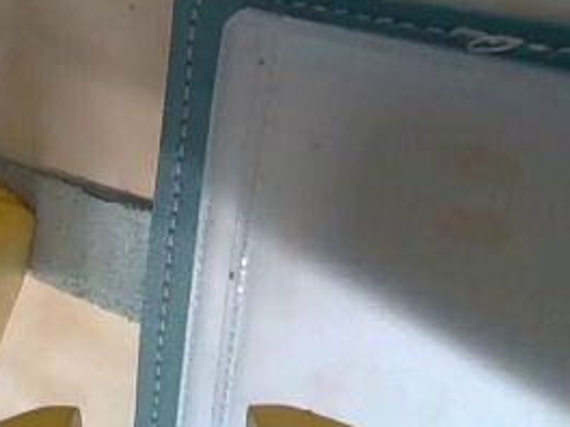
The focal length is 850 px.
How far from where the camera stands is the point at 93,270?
0.487 ft

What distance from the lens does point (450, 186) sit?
10.9 centimetres

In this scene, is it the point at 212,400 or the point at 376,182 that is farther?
the point at 212,400

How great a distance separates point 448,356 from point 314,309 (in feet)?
0.061

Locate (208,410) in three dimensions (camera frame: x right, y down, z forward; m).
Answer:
(-0.012, 0.031, 0.137)

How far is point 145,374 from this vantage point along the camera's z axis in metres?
0.143

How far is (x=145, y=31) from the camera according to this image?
0.129 meters

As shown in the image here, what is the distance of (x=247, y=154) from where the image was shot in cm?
12.1

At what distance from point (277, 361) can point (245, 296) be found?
0.41 inches

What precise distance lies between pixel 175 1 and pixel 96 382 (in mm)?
74

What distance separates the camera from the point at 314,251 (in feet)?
0.391

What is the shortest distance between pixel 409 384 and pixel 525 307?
19 mm

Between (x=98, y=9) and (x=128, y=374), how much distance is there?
2.56 inches

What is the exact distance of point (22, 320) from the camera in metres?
0.161

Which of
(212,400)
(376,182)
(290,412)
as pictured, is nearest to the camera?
(290,412)

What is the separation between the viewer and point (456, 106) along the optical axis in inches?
4.18

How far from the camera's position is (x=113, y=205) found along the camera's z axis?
0.141m

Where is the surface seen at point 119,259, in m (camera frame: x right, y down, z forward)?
(-0.028, 0.008, 0.145)

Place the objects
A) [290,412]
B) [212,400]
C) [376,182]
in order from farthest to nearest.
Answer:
[212,400] → [376,182] → [290,412]

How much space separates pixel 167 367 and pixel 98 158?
0.036 metres

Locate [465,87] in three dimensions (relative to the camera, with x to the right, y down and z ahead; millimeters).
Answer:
(22, -15, 106)

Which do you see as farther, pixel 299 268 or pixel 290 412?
pixel 299 268
